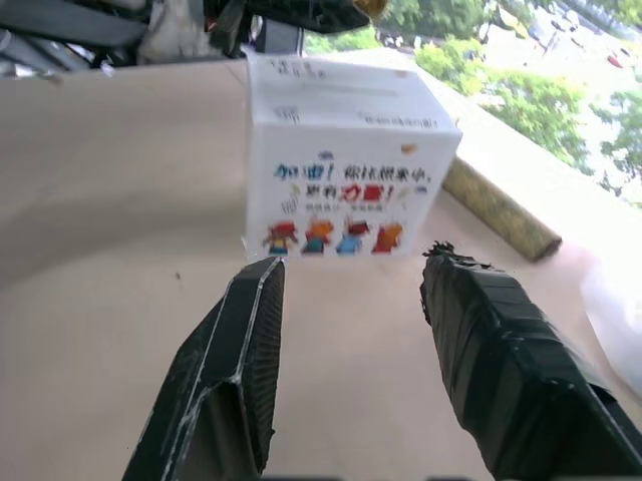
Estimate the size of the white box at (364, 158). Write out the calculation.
Real span ≈ 17.3 cm
Edge pixels: (249, 156), (451, 160)
Span in the image = sqrt((451 - 249)^2 + (160 - 156)^2) = 202 px
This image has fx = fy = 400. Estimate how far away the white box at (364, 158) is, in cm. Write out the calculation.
Distance = focal length * real span / span in the image = 400 * 17.3 / 202 = 34.3 cm
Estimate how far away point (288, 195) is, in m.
0.345
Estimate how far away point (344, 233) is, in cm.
38.1
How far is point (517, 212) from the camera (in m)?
0.428
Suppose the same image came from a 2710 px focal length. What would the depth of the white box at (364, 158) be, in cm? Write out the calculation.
Distance = focal length * real span / span in the image = 2710 * 17.3 / 202 = 232.1 cm
